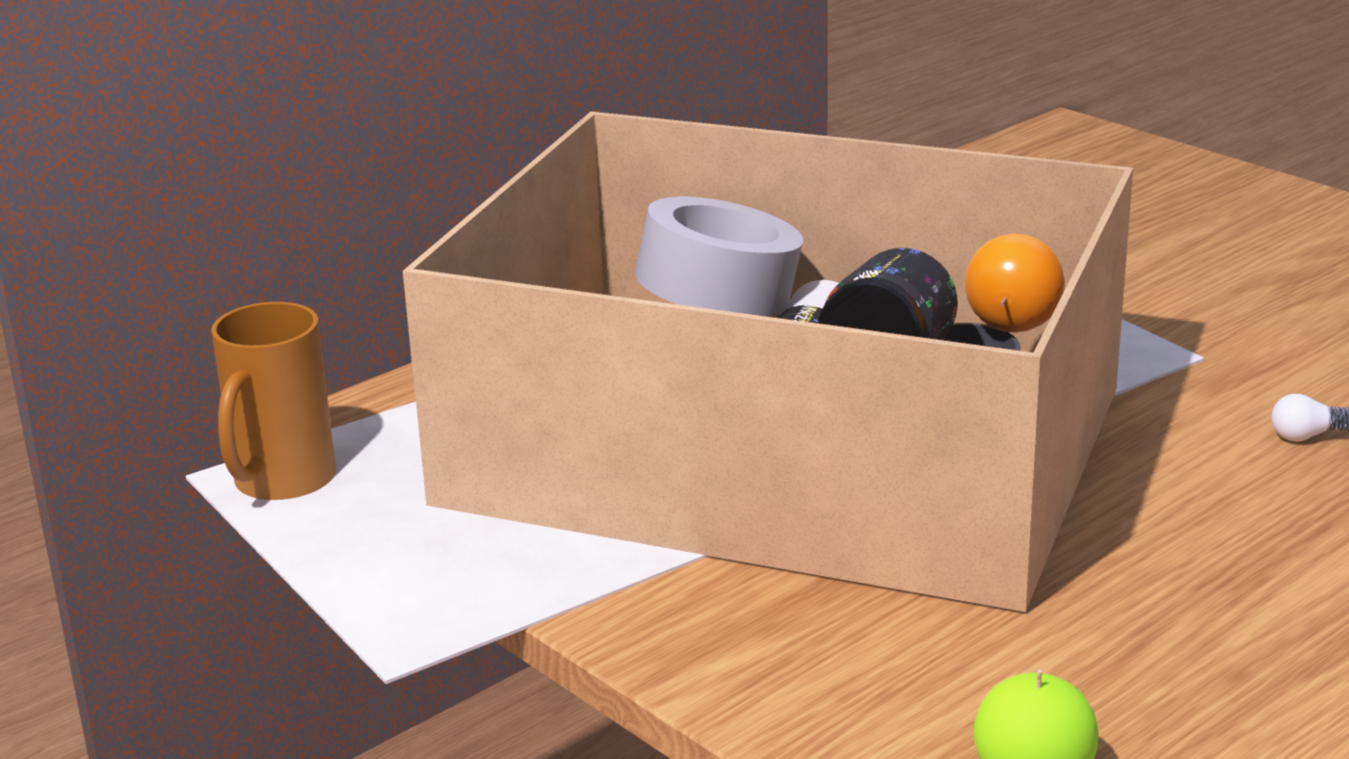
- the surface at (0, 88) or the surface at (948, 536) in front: The surface at (948, 536)
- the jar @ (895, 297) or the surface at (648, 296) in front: The jar @ (895, 297)
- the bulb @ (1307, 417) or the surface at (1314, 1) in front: The bulb @ (1307, 417)
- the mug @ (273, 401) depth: 1.34 metres
